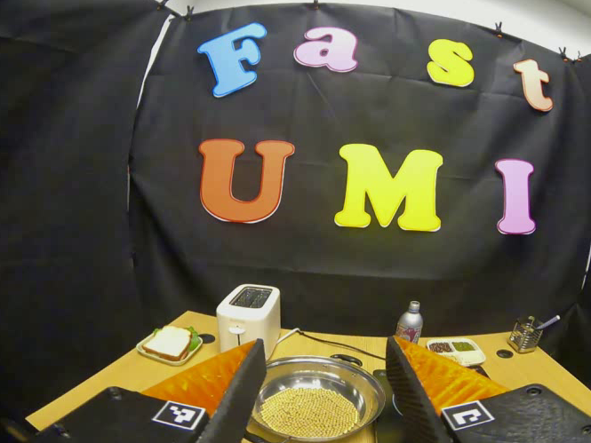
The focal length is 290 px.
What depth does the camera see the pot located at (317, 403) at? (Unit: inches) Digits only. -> 17.5
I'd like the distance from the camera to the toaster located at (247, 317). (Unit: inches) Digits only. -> 22.2
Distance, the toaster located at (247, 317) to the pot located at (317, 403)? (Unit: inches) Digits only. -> 9.8
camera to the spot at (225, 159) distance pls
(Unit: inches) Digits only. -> 33.6
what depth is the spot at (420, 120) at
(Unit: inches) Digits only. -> 31.9
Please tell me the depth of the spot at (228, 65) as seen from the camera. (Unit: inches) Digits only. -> 32.3
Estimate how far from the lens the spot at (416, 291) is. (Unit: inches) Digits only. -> 32.6
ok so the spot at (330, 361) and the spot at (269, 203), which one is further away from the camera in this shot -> spot at (269, 203)
